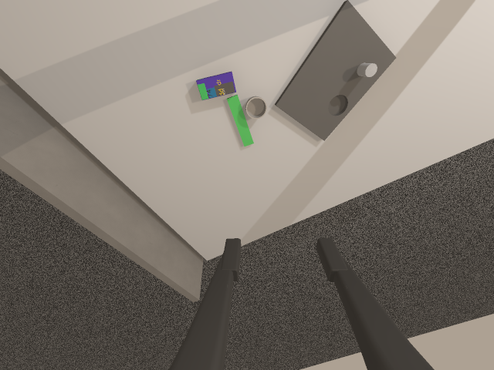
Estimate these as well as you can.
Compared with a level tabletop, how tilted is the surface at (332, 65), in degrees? Approximately 0°
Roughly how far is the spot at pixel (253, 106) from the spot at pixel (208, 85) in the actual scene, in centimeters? Approximately 9.1 cm
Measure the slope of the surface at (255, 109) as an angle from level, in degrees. Approximately 1°
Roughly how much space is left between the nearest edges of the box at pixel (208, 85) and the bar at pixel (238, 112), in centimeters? Approximately 0.7 cm
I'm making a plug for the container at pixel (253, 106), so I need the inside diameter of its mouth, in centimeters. Approximately 3.6 cm
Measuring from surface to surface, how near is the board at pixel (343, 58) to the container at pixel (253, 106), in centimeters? Approximately 1.9 cm
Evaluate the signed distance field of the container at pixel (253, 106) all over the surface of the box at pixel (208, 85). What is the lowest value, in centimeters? Approximately 2.6 cm
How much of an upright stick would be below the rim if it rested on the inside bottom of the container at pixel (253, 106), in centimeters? Approximately 1.6 cm
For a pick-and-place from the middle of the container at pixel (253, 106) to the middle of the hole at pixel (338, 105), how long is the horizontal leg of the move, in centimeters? Approximately 16.4 cm
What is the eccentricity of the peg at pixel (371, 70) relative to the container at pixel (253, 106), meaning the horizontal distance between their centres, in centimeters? Approximately 20.4 cm
